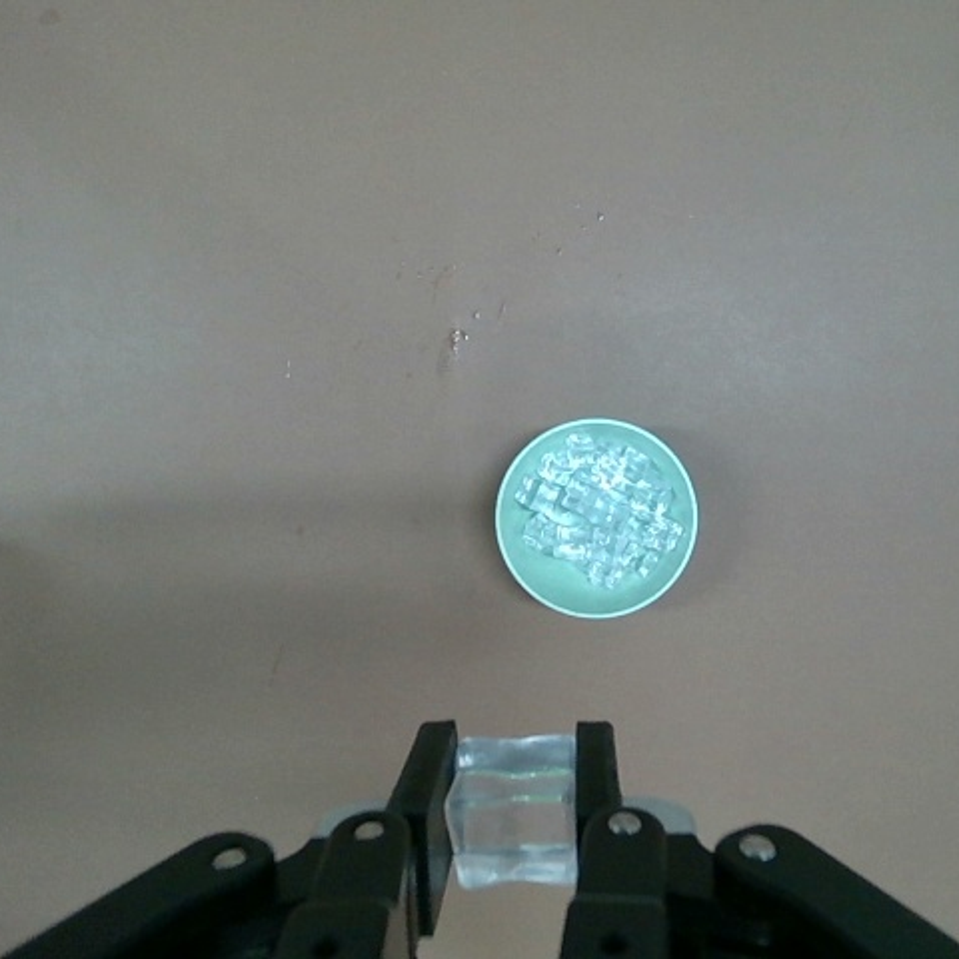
Give your best guess for how wide the bowl is. approx. 13.9cm
